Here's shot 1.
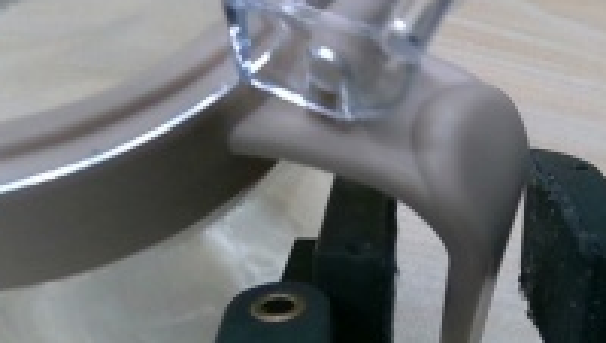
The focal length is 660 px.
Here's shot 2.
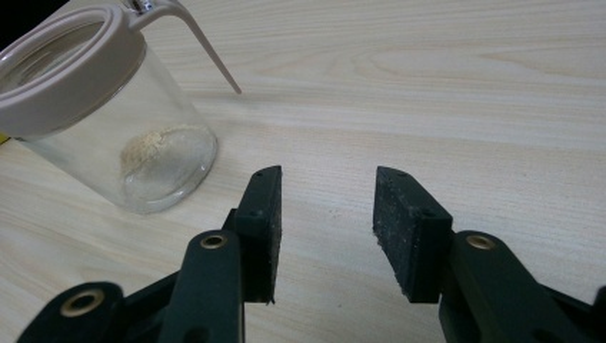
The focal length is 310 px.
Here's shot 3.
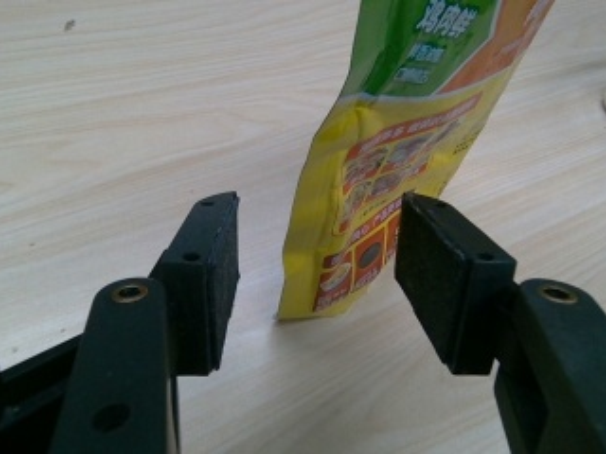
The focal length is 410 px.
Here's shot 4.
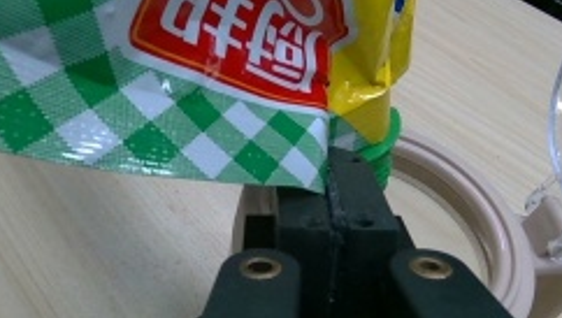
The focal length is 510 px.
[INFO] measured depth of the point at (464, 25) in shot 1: 8.2 inches
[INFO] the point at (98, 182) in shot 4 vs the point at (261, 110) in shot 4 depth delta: 5.9 inches
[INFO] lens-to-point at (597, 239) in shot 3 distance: 8.9 inches
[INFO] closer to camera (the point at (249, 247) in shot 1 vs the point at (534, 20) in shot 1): The point at (249, 247) in shot 1
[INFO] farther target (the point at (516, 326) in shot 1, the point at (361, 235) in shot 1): The point at (516, 326) in shot 1
